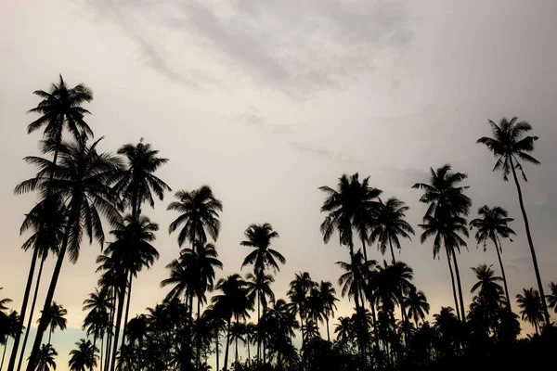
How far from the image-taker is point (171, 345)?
59.3 metres

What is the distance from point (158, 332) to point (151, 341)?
3.98 metres

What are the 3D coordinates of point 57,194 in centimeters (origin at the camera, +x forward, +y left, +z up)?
(2438, 1525, -61)

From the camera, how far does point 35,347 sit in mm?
21250

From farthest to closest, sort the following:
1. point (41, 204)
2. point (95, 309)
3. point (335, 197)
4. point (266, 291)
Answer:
1. point (95, 309)
2. point (266, 291)
3. point (335, 197)
4. point (41, 204)

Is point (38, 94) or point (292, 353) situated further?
point (292, 353)

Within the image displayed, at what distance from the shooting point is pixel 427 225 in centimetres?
4259

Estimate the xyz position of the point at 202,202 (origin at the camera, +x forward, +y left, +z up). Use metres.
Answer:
(42.03, 8.99, -2.04)

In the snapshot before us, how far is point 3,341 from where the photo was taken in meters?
53.8

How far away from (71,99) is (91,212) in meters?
10.7

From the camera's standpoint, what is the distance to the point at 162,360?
66375 mm

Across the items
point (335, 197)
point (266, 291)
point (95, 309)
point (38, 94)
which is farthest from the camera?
point (95, 309)

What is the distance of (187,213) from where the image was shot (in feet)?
136

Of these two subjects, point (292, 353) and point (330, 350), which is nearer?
point (330, 350)

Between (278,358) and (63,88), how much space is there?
43440mm

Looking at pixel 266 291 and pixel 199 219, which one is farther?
pixel 266 291

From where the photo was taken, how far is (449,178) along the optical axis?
39.3 m

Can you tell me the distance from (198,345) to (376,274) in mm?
25416

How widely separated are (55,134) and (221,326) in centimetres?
4063

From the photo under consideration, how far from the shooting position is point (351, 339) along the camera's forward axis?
53.1m

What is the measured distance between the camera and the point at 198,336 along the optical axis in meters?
40.7

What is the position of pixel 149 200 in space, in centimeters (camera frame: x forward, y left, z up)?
(3309, 1203, -143)

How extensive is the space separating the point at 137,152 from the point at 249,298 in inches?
1119
